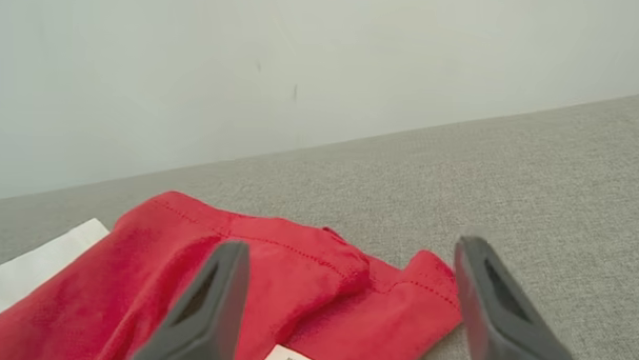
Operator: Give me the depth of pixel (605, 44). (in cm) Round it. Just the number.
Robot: 56
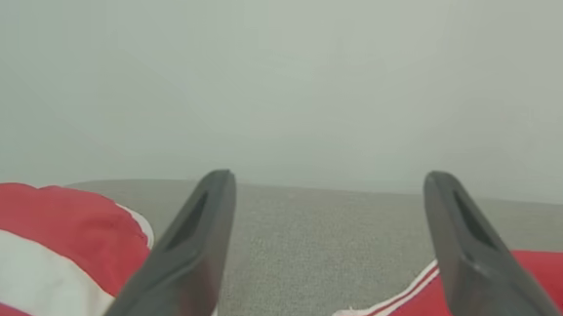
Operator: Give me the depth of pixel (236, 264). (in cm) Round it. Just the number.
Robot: 35
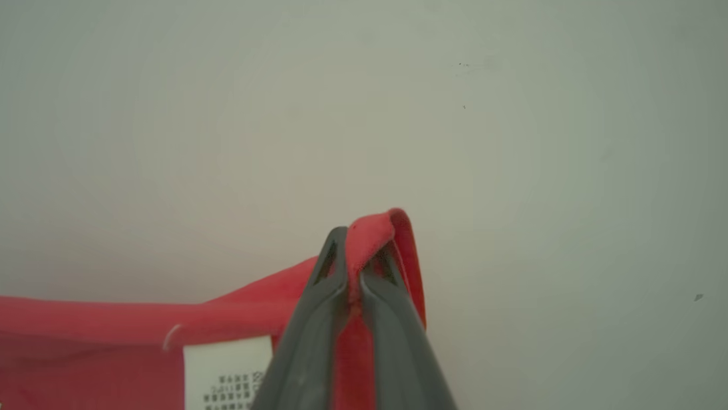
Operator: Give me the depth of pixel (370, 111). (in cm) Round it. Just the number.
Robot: 23
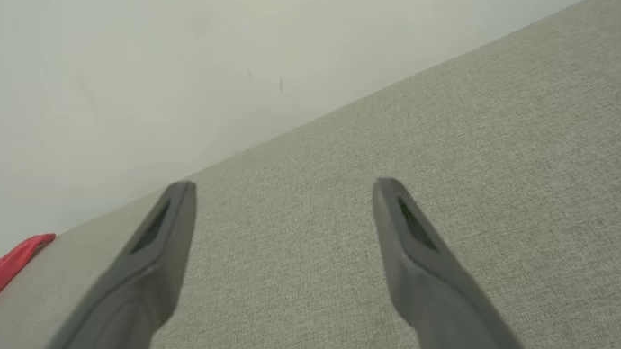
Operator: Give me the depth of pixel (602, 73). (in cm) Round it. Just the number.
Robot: 30
